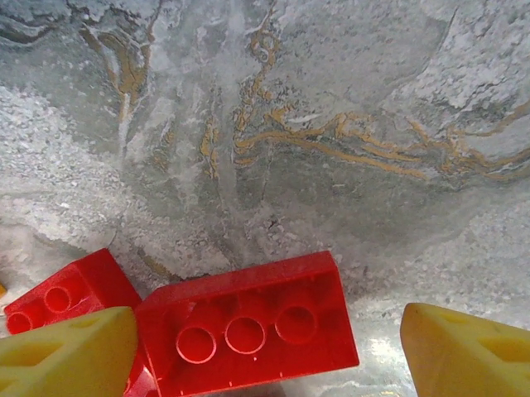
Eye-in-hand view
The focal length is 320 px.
### teleop check: sideways distance from claw to the red lego at column 266, row 322? (Unit: centimetres)
left 0.1

### vertical offset of the red lego at column 266, row 322 from the tool axis in the end effector's frame? (Unit: centimetres)
down 0.4

